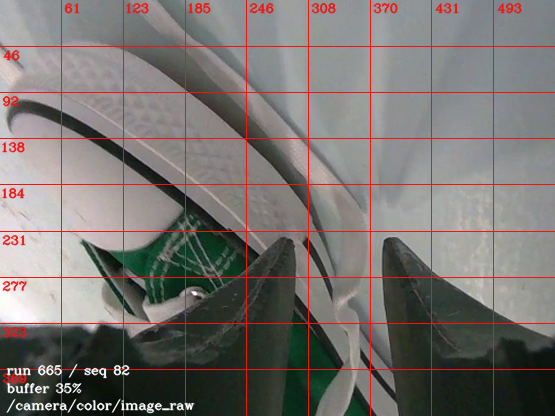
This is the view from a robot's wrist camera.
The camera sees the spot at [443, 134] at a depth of five inches.
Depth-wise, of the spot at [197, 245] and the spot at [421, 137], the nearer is the spot at [421, 137].
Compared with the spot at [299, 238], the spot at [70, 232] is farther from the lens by five inches.
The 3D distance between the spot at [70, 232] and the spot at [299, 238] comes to seven inches.
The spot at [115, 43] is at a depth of six inches.
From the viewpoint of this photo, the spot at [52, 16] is six inches away.
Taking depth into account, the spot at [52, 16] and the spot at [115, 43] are one inch apart.
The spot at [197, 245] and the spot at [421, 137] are three inches apart.
